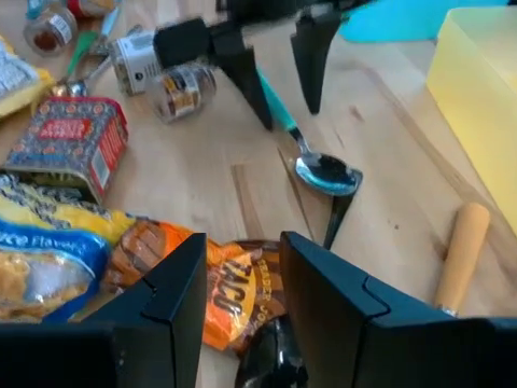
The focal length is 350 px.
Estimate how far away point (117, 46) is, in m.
0.34
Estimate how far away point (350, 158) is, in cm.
29.1
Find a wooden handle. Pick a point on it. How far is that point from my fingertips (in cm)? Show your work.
Where the fingertips would meet: at (250, 252), depth ~ 10.9 cm
Wooden handle: at (471, 226), depth ~ 23.7 cm
Ahead = object depth - fingertip depth = 23.7 - 10.9 = 12.8 cm
Right of the fingertips ~ 16.4 cm
Down from the fingertips ~ 0.5 cm
Distance = sqrt(ahead**2 + right**2 + down**2) = sqrt(12.8**2 + 16.4**2 + 0.5**2) = 20.8 cm
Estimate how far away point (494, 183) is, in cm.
25.8
